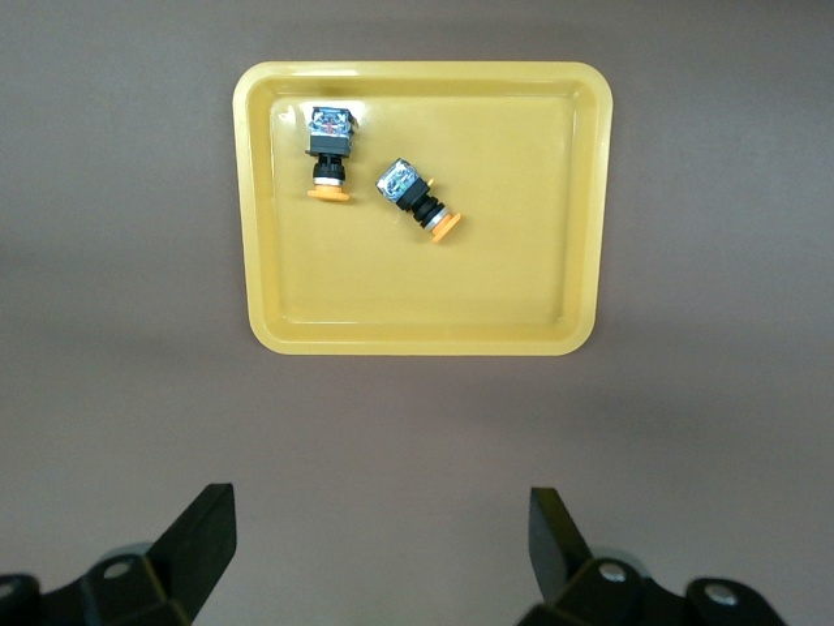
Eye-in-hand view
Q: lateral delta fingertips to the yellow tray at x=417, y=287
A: right by 11 mm
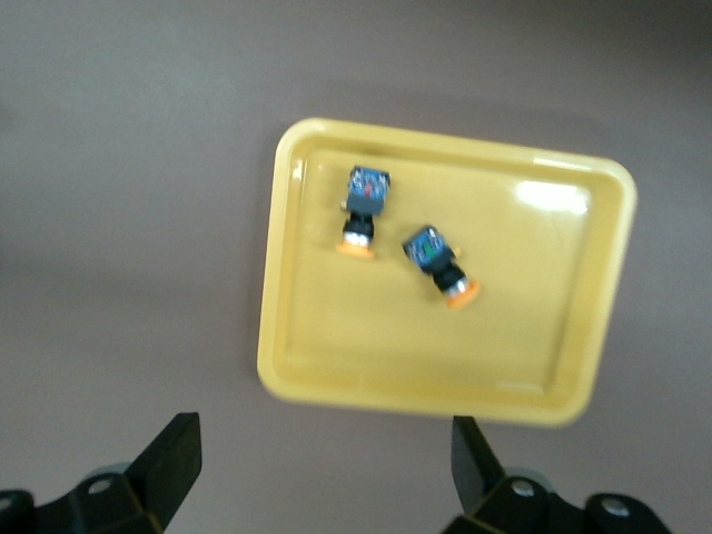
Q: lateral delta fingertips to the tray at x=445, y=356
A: right by 104 mm
